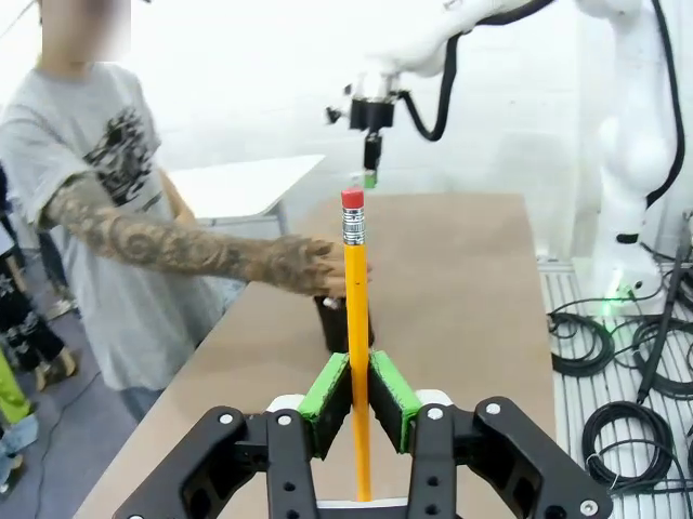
Question: Tell me how far it is between the spot at (441, 304) and the holder at (330, 325).
Answer: about 8.2 in

Question: Now find how far the spot at (172, 119) is from the spot at (473, 120).
Answer: about 72.2 in

Question: From the spot at (161, 342), how far is the spot at (443, 316)?
Answer: about 20.5 in

Question: Is the spot at (473, 120) less than 28 in from the camera?
Answer: nope

Question: Does the spot at (392, 401) appear deeper in the image than the holder at (330, 325)?
Answer: nope

